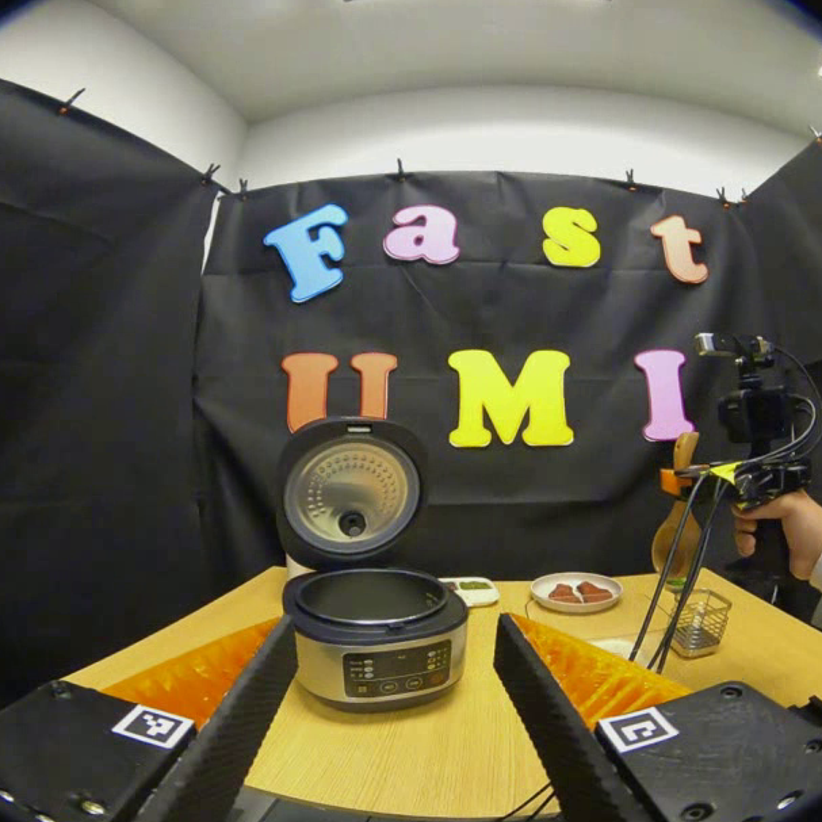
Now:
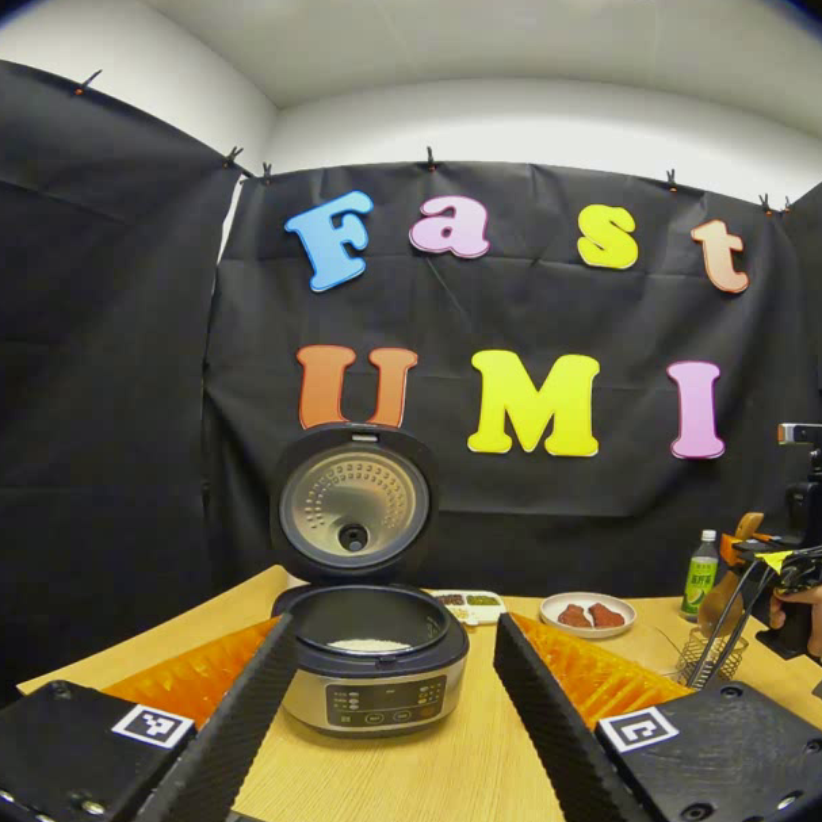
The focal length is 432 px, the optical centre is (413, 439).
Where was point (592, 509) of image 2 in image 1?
[572, 495]
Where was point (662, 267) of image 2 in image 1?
[625, 263]
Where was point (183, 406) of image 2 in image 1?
[175, 417]
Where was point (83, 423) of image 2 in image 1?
[81, 435]
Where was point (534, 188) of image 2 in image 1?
[499, 195]
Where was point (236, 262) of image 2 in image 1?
[218, 276]
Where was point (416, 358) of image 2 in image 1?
[396, 361]
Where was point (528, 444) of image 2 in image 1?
[507, 437]
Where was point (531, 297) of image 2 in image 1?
[501, 298]
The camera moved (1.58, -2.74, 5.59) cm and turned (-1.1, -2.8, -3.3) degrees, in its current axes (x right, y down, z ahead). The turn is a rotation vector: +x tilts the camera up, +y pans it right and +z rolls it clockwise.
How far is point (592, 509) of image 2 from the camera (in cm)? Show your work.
In image 1: (572, 495)
Lens distortion: too large to triangulate
Depth by eye ≈ 108.1 cm
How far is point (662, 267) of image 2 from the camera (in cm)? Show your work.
In image 1: (625, 263)
Lens distortion: too large to triangulate
Depth by eye ≈ 103.5 cm
